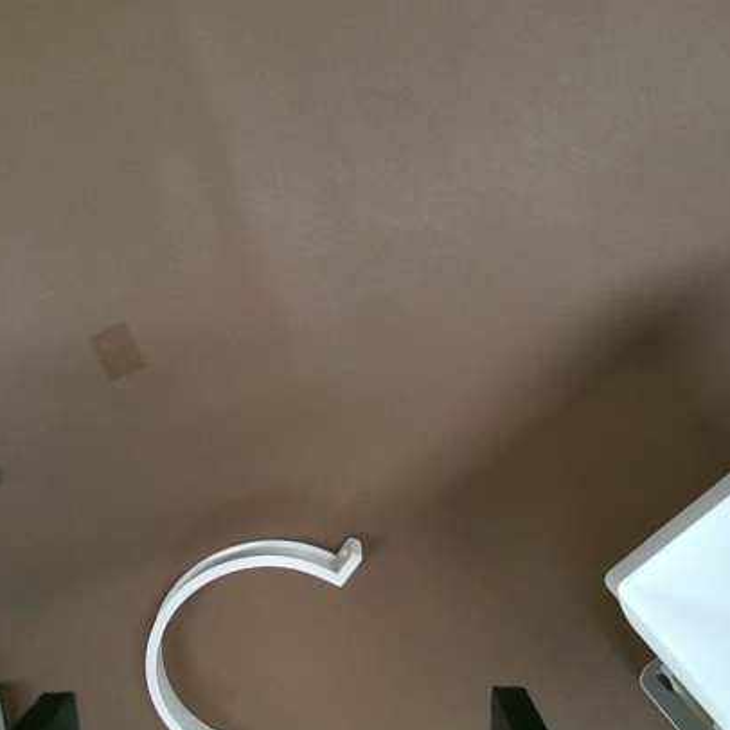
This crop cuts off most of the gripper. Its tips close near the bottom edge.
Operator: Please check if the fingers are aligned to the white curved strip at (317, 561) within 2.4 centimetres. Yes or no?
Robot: no
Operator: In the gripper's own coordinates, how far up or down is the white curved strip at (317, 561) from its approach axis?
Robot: 4.2 centimetres down
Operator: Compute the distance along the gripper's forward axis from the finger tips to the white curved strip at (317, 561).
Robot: approx. 28.3 centimetres
